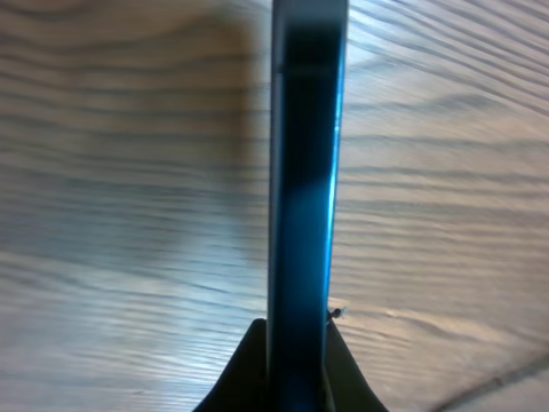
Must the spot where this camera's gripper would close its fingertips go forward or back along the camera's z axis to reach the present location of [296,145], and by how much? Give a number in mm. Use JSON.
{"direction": "back", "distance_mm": 43}

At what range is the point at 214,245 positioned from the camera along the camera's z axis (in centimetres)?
17.4

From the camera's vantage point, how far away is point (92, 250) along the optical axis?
16.5 centimetres

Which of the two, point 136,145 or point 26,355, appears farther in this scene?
point 26,355

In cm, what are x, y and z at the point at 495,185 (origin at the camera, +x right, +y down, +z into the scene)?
(11.1, -1.0, 18.4)

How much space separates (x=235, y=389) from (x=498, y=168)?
17.3cm

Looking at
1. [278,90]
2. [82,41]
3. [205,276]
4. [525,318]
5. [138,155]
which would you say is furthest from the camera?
[525,318]

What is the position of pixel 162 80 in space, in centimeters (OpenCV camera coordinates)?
(-4.2, -4.7, 13.9)

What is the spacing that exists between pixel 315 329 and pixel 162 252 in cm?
12.5

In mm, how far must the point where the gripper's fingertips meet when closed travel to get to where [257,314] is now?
104

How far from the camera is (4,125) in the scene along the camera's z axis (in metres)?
0.137

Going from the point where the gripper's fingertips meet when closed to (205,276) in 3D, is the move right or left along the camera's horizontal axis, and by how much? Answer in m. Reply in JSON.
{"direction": "left", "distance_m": 0.033}

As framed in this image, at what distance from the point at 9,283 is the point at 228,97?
12.8 centimetres

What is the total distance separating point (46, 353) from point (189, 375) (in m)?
0.074

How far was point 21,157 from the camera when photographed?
0.470 feet

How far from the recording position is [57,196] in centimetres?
15.2

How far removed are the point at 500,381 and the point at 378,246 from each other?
167 mm

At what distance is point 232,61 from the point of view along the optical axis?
14.0 centimetres

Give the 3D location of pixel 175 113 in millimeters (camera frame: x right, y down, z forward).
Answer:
(-38, -36, 145)

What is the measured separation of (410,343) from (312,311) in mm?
196

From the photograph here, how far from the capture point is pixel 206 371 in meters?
0.209

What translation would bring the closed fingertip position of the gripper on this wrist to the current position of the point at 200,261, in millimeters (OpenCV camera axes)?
(-35, -8, 81)

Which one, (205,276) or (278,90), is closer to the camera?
(278,90)

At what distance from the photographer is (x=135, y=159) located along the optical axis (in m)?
0.150

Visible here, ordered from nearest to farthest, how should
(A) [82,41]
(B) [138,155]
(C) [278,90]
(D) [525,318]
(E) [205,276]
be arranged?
(C) [278,90], (A) [82,41], (B) [138,155], (E) [205,276], (D) [525,318]

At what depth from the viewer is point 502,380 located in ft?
0.856
